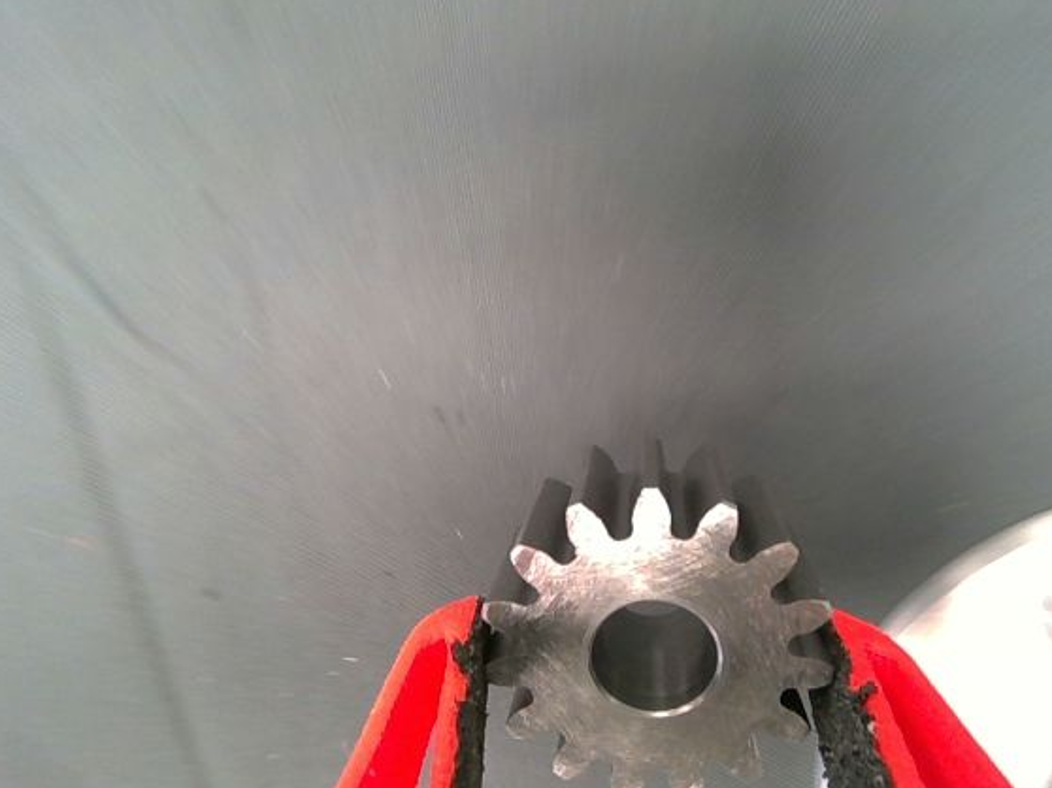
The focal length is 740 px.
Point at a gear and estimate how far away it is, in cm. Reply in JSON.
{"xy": [647, 653], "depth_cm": 9.3}
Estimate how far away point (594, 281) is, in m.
0.124
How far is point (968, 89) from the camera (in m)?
0.110
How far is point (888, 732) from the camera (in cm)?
7.3
